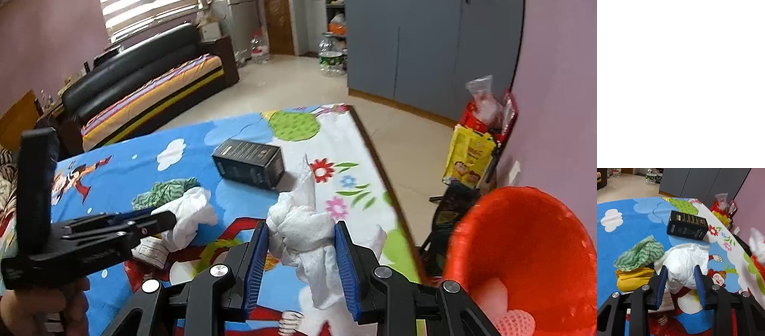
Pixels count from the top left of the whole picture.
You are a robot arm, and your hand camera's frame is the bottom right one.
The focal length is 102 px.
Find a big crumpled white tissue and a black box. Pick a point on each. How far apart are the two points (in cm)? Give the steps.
Big crumpled white tissue: at (688, 262), depth ≈ 12.1 cm
Black box: at (687, 227), depth ≈ 20.4 cm
Offset in the image plane ≈ 5.5 cm
Depth offset = 20.4 − 12.1 = 8.3 cm
Distance = √(offset in the image plane² + depth offset²) = √(5.5² + 8.3²) = 10.0 cm
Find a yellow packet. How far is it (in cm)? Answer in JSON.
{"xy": [633, 278], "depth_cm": 11.5}
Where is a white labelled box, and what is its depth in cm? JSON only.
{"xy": [666, 301], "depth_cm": 11.8}
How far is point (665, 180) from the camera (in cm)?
141.7
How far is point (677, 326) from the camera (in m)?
0.109
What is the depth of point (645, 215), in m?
0.239
